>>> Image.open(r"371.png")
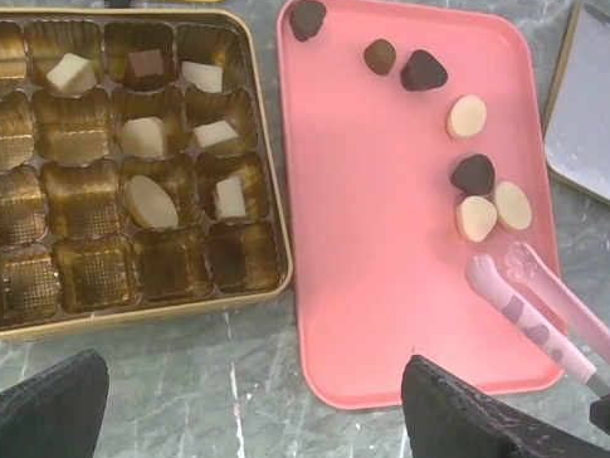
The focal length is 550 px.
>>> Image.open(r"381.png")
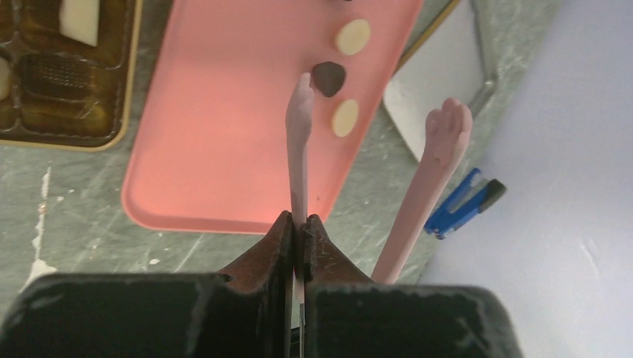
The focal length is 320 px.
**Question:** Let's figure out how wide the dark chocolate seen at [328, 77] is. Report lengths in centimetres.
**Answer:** 3.2 cm.

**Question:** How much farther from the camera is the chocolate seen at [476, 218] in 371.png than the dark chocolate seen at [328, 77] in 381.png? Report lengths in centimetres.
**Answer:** 11.1 cm.

